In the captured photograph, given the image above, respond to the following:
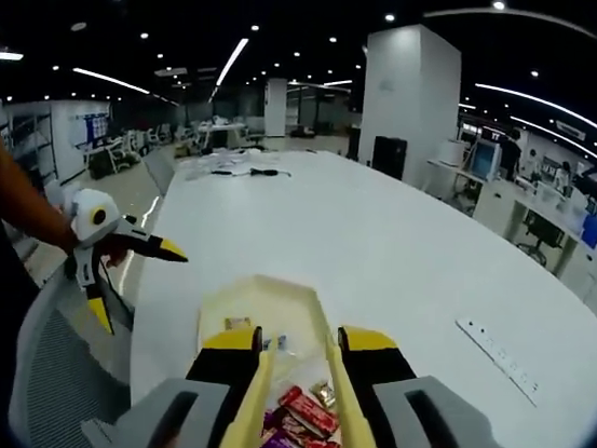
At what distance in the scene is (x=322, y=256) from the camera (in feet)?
1.778

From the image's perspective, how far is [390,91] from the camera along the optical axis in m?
2.474

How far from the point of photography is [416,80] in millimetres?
2076

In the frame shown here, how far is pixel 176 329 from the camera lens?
0.322m

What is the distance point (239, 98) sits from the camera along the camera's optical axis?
571.4 centimetres

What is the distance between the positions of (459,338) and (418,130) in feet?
8.747

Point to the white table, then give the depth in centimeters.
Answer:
(415, 255), 55.8 centimeters

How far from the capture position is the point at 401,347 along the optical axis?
313 mm

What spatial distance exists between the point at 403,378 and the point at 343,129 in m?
6.484

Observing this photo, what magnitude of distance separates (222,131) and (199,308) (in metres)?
5.383

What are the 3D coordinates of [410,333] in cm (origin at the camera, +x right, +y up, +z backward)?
(19.9, -19.3, -33.7)

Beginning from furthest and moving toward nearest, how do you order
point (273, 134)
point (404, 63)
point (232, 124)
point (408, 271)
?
point (273, 134) > point (232, 124) > point (404, 63) > point (408, 271)

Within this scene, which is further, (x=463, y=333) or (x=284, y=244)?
(x=284, y=244)

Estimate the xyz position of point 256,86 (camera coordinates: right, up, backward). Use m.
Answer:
(-1.224, 3.957, -5.658)

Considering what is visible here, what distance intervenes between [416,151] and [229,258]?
2681 millimetres

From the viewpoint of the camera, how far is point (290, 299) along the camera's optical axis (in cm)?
40.2

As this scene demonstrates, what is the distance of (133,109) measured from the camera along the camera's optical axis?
452.0 centimetres

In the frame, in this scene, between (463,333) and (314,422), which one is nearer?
(314,422)
